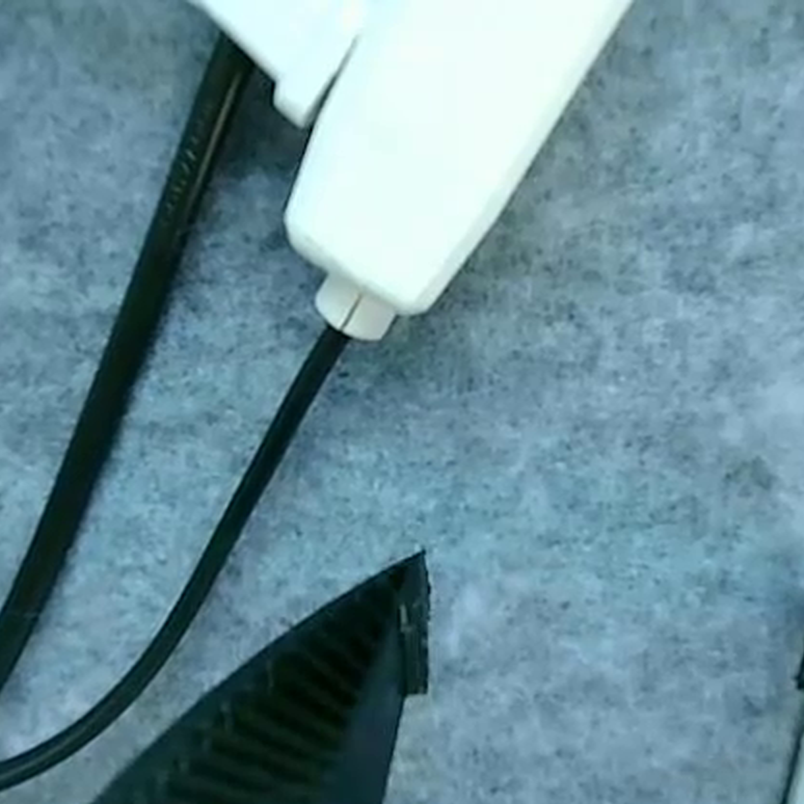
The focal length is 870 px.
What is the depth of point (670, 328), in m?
0.12
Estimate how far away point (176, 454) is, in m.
0.12
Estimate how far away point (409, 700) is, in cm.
12.7
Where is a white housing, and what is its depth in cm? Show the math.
Location: (436, 135)
Edge pixels: (338, 74), (518, 186)
Size in the image = √((518 − 338)² + (186 − 74)²) = 212 px
Real size ≈ 2.1 cm
Depth = focal length × real size / size in the image = 870 × 2.1 / 212 = 8.6 cm
